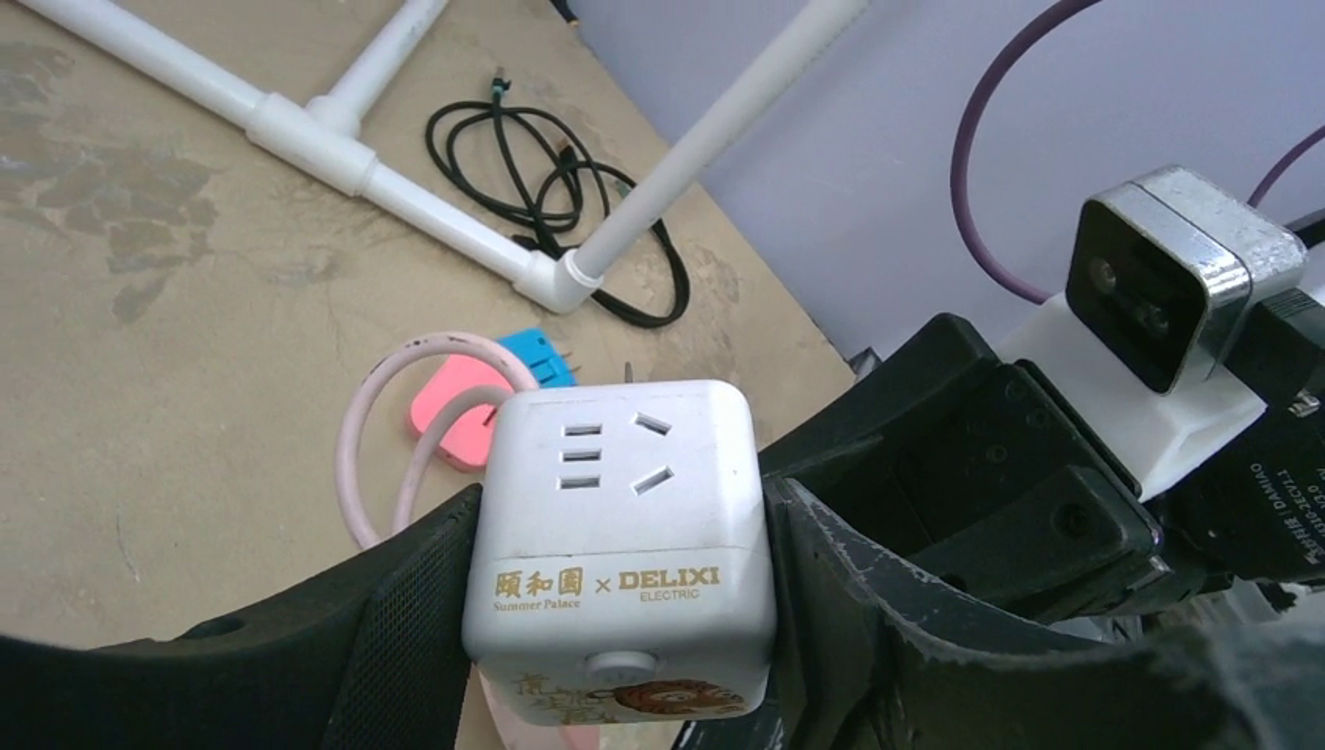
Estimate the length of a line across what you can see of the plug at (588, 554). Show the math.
Real size ≈ 5.4 cm
Edge pixels: (472, 560), (768, 546)
Size in pixels = √((768 - 472)² + (560 - 546)²) = 296 px
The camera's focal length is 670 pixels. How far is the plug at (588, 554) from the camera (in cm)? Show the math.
Distance from the camera = focal length · real size / size in pixels = 670 · 5.4 / 296 = 12.2 cm
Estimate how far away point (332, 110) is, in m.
0.422
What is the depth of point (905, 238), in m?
0.754
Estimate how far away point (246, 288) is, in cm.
36.4
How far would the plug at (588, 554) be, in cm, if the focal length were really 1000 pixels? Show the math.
Distance from the camera = focal length · real size / size in pixels = 1000 · 5.4 / 296 = 18.2 cm
